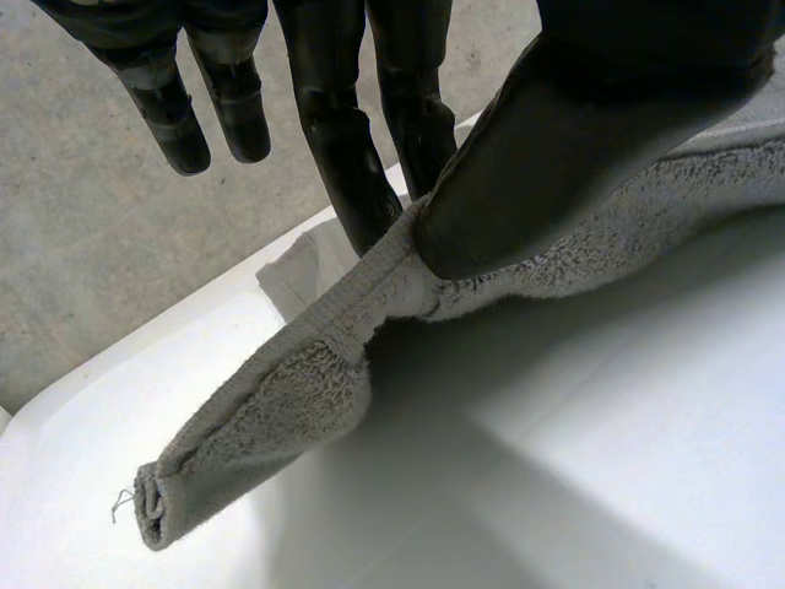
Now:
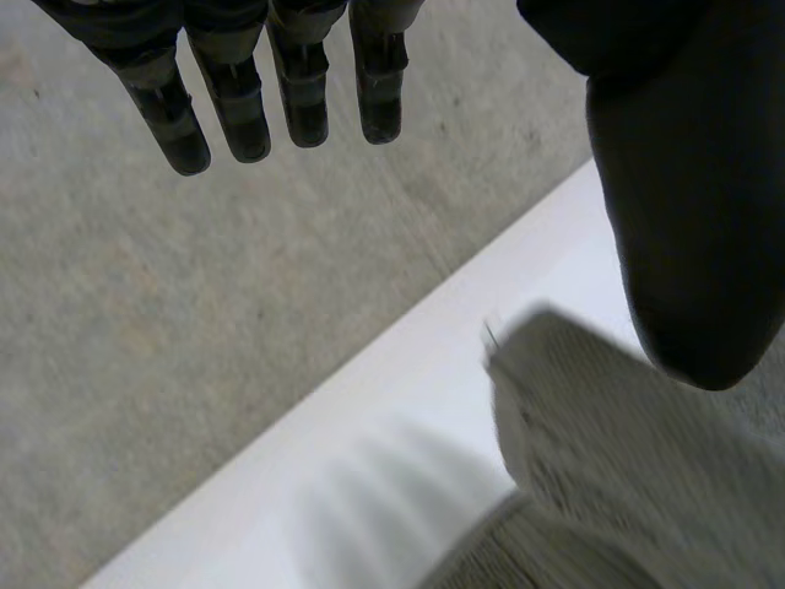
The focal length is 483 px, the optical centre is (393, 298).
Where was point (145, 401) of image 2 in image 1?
[125, 238]
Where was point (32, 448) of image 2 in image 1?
[36, 261]
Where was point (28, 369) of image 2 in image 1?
[32, 199]
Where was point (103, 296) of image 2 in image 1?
[93, 147]
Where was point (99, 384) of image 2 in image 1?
[89, 219]
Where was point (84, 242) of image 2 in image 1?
[77, 99]
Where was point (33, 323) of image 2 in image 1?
[36, 162]
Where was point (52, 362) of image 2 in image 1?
[51, 196]
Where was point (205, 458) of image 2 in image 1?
[172, 289]
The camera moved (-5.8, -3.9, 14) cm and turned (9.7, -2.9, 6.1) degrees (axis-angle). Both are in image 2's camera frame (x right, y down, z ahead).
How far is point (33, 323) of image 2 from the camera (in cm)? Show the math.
In image 1: (36, 162)
Lens distortion: small
Without the rotation = (36, 162) rotated by (-9.7, 2.9, -6.1) degrees = (73, 285)
Shift in x = 73 − 33 = 40 px
Pixels from centre = 73 − 393 = -320 px
Depth = (focal length × move right − pixels from centre × move ahead) ÷ shift = (483 × (-5.8) − (-320) × 14) ÷ 40 = (-2801.4 − (-4480)) ÷ 40 = 1678.6 ÷ 40 = 42.0 cm
